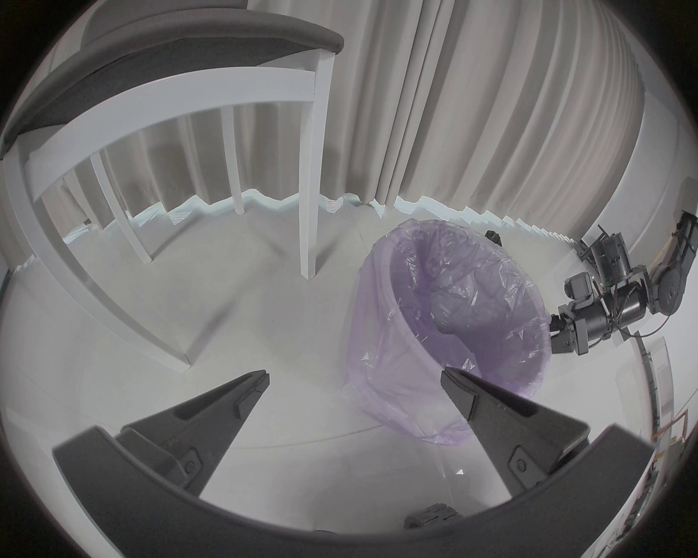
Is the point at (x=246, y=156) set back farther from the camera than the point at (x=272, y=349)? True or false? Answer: True
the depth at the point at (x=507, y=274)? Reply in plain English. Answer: About 21.8 centimeters.
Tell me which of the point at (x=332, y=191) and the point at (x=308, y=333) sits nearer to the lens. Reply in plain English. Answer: The point at (x=308, y=333).
